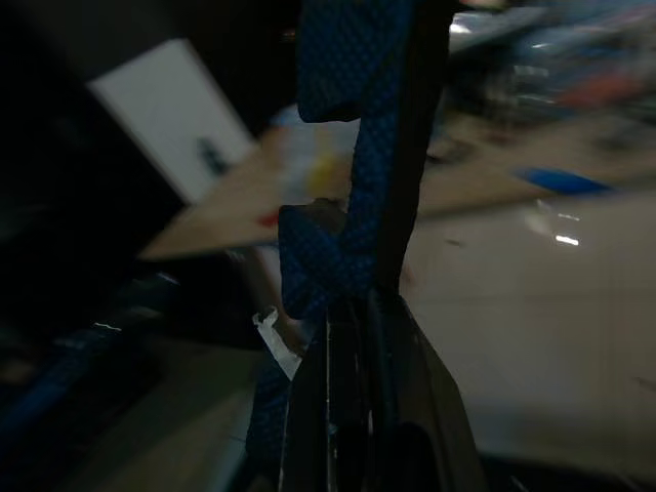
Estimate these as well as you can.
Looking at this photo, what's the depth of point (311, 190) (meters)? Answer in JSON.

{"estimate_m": 0.490}

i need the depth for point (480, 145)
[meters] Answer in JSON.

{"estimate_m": 0.425}

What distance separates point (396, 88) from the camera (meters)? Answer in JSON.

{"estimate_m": 0.084}

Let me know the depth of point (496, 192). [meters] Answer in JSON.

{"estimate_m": 0.367}

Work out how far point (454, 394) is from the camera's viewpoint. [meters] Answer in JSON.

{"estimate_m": 0.076}

